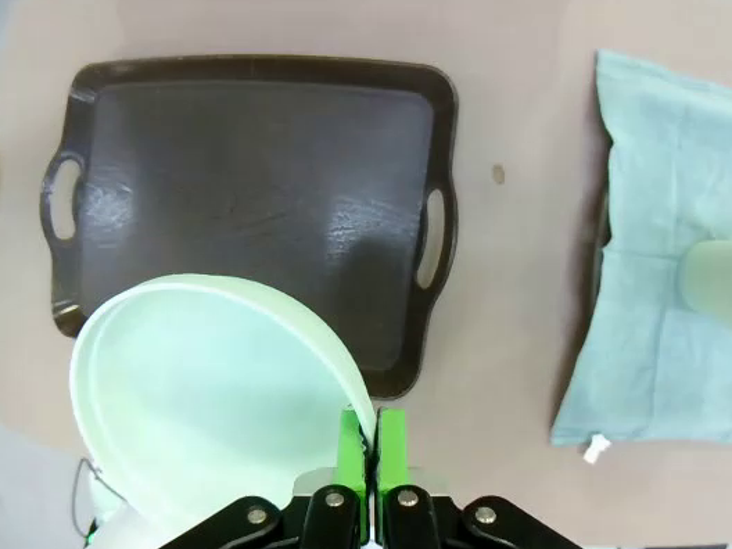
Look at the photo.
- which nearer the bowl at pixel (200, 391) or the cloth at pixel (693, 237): the bowl
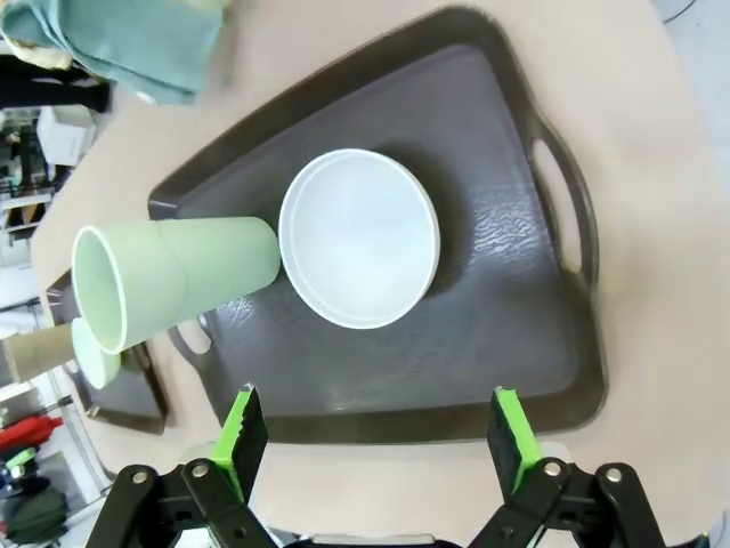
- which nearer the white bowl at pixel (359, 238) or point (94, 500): the white bowl at pixel (359, 238)
